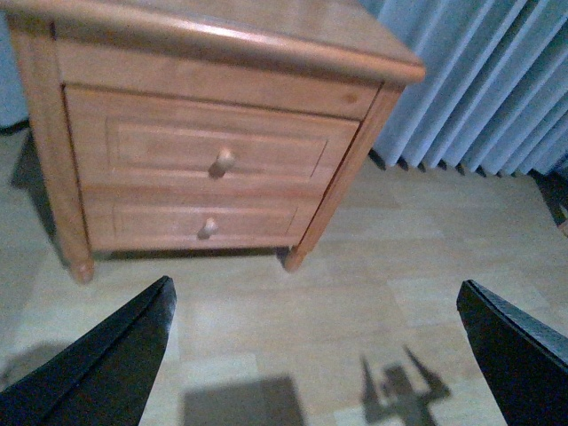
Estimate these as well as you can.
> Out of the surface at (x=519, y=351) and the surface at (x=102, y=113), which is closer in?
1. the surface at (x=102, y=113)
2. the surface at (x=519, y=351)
2
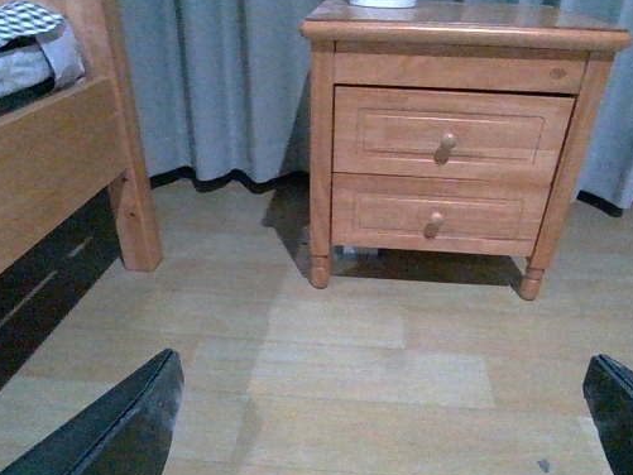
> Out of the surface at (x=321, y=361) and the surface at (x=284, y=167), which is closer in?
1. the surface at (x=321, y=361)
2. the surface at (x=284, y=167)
1
